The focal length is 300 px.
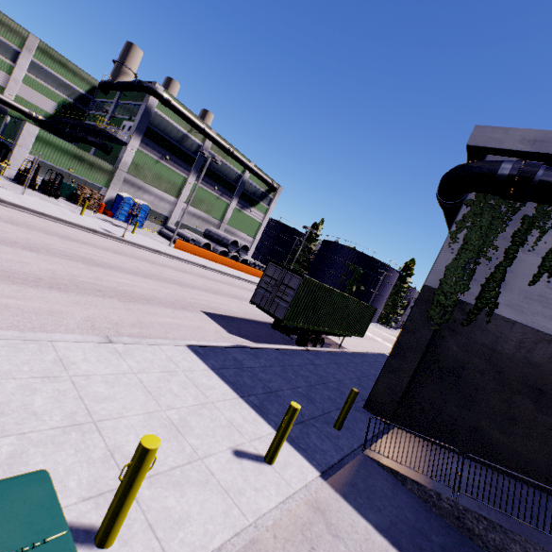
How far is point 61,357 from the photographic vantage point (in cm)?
595

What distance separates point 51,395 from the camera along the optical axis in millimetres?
4900

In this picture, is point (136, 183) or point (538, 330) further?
point (136, 183)

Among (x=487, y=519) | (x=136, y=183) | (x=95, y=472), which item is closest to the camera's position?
(x=95, y=472)

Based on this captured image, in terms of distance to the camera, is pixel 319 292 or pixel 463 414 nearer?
pixel 463 414

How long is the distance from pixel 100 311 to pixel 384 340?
38.7 metres

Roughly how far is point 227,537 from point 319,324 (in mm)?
12806

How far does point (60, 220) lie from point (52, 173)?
11.3 m

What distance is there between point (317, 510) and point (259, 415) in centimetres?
239

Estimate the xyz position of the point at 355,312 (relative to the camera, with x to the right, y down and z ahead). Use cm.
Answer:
(514, 237, 1949)

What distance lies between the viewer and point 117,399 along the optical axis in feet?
18.1

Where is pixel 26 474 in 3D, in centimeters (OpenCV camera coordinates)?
(-203, 162, 253)

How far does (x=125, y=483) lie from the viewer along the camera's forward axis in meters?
3.18

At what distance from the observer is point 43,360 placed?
561 cm

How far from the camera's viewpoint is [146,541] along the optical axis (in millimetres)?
3489

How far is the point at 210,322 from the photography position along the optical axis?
43.9 ft

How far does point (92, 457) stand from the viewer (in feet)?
13.7

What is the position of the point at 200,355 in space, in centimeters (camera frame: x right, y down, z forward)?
(-220, 232, 892)

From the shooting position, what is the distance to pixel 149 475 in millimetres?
4319

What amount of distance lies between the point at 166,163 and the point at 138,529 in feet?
125

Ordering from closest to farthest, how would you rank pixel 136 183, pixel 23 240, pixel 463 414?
pixel 463 414
pixel 23 240
pixel 136 183

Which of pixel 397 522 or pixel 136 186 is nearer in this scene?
pixel 397 522

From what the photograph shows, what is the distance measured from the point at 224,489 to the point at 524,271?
10.5 meters
